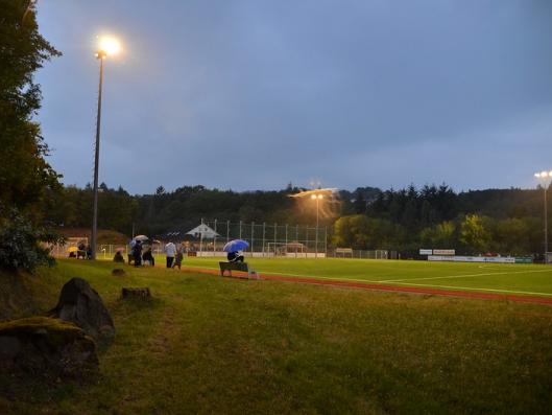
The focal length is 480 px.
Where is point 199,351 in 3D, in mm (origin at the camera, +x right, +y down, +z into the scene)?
(-1208, 2282, 7590)

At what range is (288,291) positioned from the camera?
14448 mm

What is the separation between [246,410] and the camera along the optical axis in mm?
5781

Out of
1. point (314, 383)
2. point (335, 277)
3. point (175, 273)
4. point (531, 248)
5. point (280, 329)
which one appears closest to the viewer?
point (314, 383)

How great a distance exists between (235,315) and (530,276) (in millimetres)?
22620

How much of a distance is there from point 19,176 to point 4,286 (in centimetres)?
340

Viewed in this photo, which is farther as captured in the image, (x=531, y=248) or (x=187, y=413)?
(x=531, y=248)

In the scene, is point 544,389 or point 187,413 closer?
point 187,413

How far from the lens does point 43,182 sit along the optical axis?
15948 mm

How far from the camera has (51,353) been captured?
587cm

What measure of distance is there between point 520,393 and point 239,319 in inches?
205

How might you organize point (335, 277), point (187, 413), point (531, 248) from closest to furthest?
1. point (187, 413)
2. point (335, 277)
3. point (531, 248)

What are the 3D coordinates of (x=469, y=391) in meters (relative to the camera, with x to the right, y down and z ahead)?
(2.64, 2.51, 6.67)

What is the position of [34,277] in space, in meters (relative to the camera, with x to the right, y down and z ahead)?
(-5.43, 1.58, 10.68)

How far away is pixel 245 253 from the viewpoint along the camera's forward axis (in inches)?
2378

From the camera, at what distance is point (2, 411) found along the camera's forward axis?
15.2 ft

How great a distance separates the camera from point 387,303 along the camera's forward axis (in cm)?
1210

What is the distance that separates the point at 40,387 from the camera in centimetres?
538

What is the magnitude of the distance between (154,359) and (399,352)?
12.9ft

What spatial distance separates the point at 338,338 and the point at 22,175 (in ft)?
28.4

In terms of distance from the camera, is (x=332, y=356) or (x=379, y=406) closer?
(x=379, y=406)

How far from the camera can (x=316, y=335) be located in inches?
352

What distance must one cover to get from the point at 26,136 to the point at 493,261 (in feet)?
203
